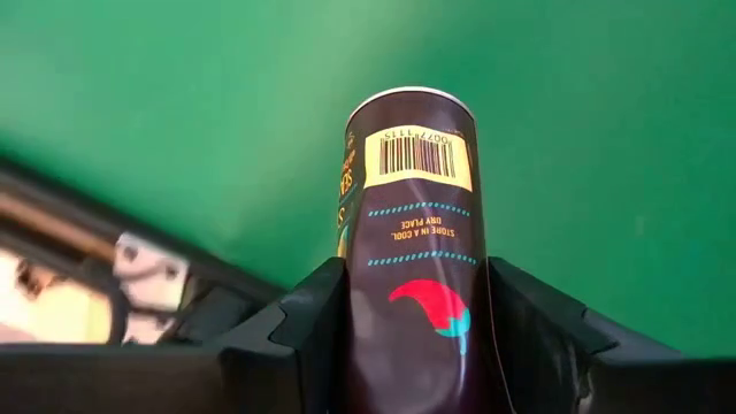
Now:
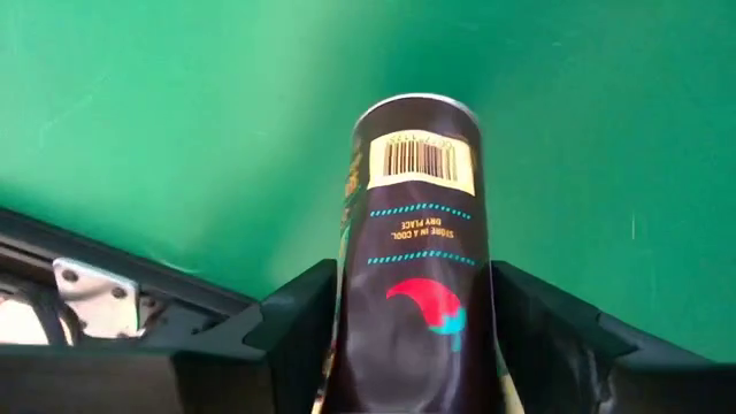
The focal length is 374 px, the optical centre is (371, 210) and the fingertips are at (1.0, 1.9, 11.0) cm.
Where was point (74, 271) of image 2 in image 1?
[133, 251]
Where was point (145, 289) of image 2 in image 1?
[193, 271]
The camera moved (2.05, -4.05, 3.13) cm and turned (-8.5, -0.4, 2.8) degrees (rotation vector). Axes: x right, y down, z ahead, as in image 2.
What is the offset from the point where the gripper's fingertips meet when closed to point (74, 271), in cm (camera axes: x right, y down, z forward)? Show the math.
In image 1: (133, 251)
Lens distortion: small
Corrected for the turn = (133, 251) rotated by (8.5, 0.4, -2.8) degrees = (139, 207)
Parallax in x = 139 - 74 = 65 px
Pixels from centre = 139 - 371 = -232 px
Depth = (focal length · move right - pixels from centre · move ahead) / parallax = (374 · 2.05 - (-232) · 3.13) / 65 = (766.7 - (-726.16)) / 65 = 1492.86 / 65 = 23.0 cm
Right of the camera ≈ -18.6 cm
Down from the camera ≈ 3.8 cm
From the fingertips = (right, down, depth) - fingertips = (-18.6, 3.8, 23.0) - (1.0, 1.9, 11.0) = (-19.6, 1.9, 12.0) cm
Between the fingers? no
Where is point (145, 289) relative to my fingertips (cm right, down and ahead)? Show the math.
In image 1: (193, 271)
Lens distortion: small
Corrected for the turn = (193, 271) rotated by (8.5, 0.4, -2.8) degrees = (201, 223)
Parallax in y = 223 - 289 = -66 px
Pixels from centre = 223 - 210 = 13 px
Depth = (focal length · move down - pixels from centre · move ahead) / parallax = (374 · (-4.05) - 13 · 3.13) / (-66) = (-1514.7 - 40.69) / (-66) = -1555.39 / (-66) = 23.6 cm
Right of the camera ≈ -14.5 cm
Down from the camera ≈ 5.0 cm
From the fingertips = (right, down, depth) - fingertips = (-14.5, 5.0, 23.6) - (1.0, 1.9, 11.0) = (-15.5, 3.1, 12.6) cm
Between the fingers? no
